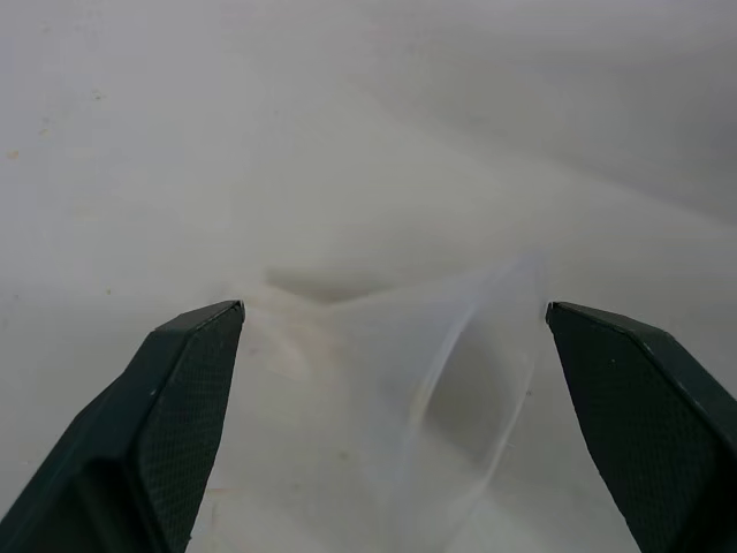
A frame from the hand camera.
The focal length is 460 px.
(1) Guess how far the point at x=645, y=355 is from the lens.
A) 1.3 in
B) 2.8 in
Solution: B
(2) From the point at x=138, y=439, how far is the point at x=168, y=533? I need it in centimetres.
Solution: 1.7 cm
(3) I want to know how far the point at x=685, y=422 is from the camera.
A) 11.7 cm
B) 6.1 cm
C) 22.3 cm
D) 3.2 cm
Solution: B
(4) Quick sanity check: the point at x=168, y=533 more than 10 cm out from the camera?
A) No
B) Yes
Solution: A
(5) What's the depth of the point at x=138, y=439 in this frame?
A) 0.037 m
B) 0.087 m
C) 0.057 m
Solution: C
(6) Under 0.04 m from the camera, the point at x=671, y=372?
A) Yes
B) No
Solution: B
